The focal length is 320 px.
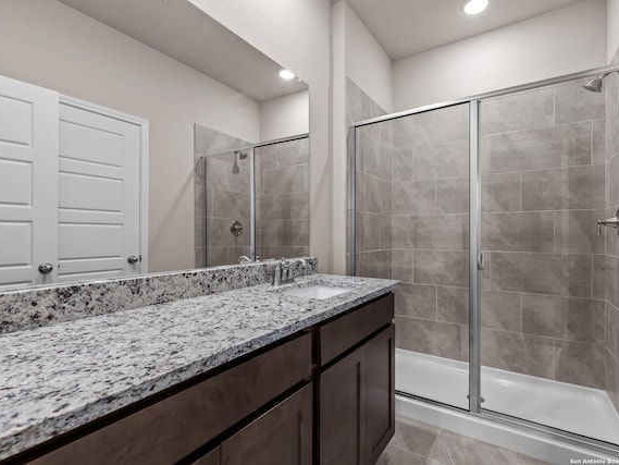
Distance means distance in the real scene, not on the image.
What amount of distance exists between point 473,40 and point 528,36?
37 cm

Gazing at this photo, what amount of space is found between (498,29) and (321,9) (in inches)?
54.5

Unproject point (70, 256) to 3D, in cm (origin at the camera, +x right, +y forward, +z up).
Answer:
(-69, 95, -7)

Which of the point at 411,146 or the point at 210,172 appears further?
the point at 411,146

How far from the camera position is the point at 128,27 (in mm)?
1099

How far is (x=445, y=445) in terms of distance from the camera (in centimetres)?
171

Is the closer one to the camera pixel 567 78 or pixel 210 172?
pixel 210 172

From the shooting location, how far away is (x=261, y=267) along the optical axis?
163 cm

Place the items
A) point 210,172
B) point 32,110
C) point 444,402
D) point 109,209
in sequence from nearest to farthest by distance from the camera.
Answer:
point 32,110, point 109,209, point 210,172, point 444,402

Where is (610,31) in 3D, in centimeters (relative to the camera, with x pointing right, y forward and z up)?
(187, 197, 125)

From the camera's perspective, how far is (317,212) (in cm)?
208

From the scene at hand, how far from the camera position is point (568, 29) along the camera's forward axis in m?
2.16

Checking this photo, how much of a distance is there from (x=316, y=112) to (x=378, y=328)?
1366 millimetres

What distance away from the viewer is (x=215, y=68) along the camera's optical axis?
1.43 m

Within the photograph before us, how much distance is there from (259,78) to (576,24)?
219 centimetres

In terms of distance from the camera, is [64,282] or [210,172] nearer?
[64,282]

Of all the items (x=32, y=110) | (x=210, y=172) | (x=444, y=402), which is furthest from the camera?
(x=444, y=402)

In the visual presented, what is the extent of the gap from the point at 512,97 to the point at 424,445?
2.15 metres

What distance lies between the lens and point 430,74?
2.71 meters

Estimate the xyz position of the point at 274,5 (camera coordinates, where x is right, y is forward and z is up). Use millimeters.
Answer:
(-185, 1749, 1217)

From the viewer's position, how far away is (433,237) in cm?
251

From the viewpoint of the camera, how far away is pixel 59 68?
0.93 meters

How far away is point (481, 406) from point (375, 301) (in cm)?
106
